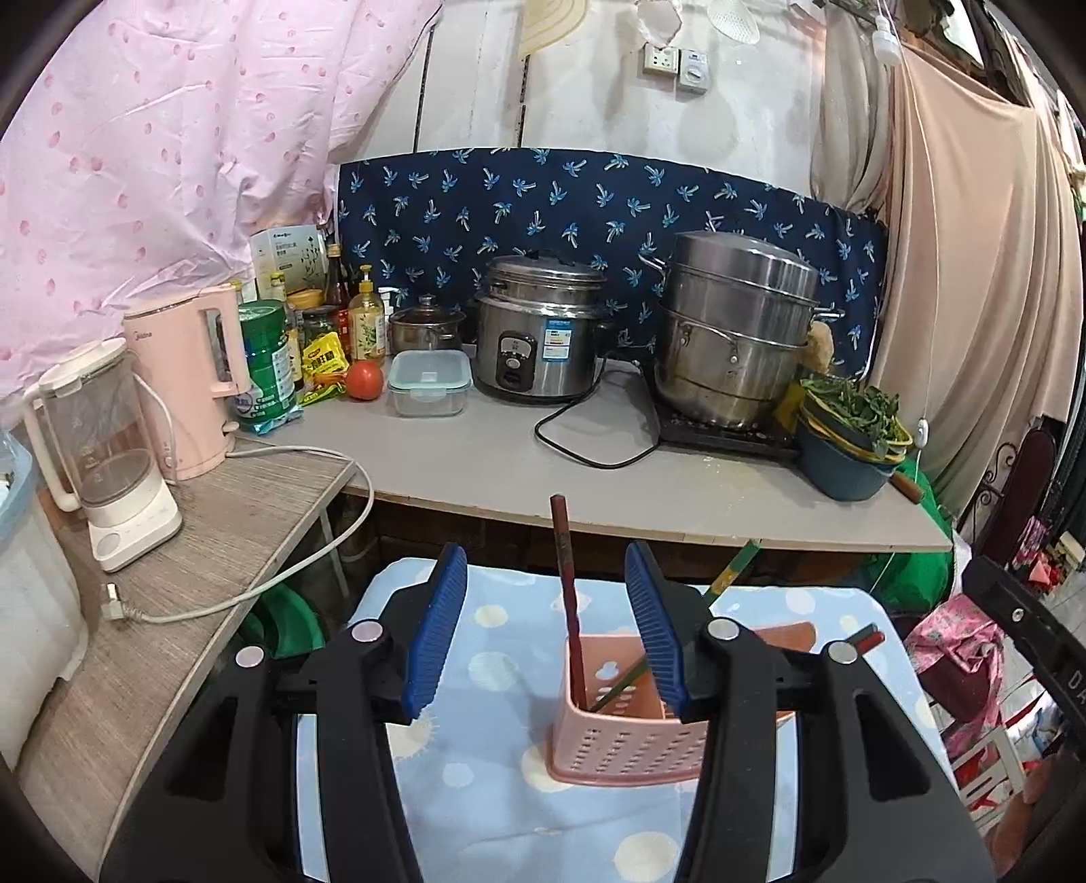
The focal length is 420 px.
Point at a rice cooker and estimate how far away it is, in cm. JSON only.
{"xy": [535, 339], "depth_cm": 71.5}
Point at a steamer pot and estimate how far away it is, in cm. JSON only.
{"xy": [739, 326], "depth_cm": 59.1}
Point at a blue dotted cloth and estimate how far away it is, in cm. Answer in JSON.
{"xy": [489, 747], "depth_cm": 28.3}
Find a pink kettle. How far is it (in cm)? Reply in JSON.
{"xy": [190, 380], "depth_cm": 39.8}
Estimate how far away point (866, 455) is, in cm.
52.6
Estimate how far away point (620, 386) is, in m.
0.931
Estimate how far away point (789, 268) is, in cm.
53.1
